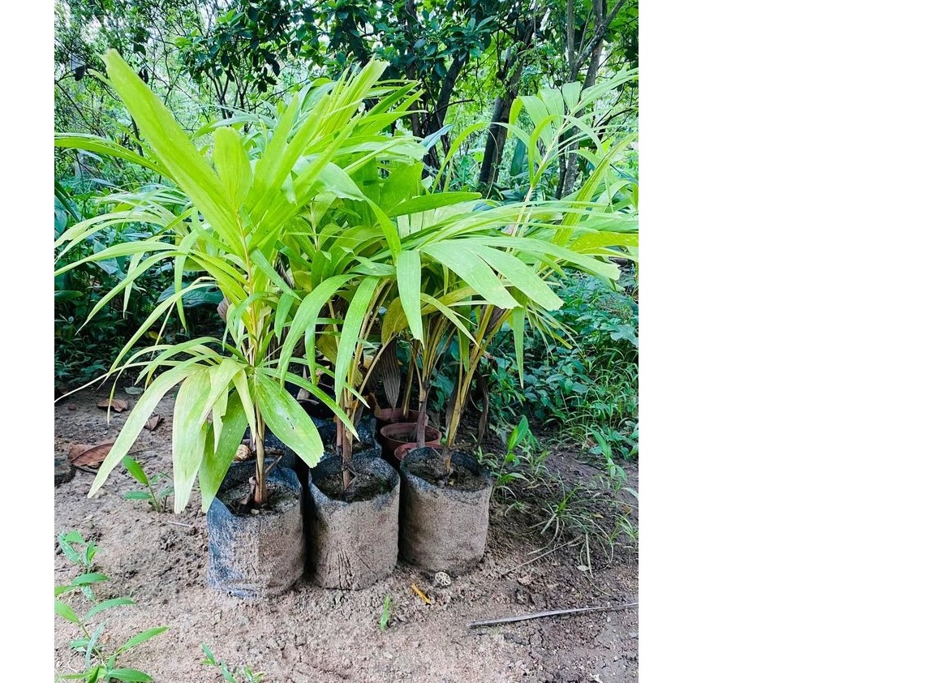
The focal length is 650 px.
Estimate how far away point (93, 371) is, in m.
2.191
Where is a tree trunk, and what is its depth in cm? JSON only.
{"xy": [496, 126], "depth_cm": 259.9}
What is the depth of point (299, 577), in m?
1.426
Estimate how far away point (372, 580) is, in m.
1.456
